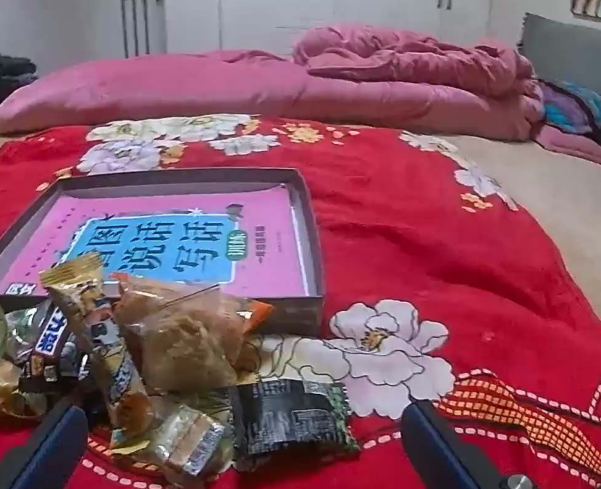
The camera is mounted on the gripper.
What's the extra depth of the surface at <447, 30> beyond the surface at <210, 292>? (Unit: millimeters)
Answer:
2159mm
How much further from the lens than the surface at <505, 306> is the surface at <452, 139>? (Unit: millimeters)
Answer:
538mm
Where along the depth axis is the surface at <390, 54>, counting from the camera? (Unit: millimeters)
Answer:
835mm
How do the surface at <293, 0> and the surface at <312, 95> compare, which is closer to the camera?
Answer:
the surface at <312, 95>
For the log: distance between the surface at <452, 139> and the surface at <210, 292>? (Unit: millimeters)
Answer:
794mm
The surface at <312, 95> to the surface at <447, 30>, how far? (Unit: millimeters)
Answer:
2375mm
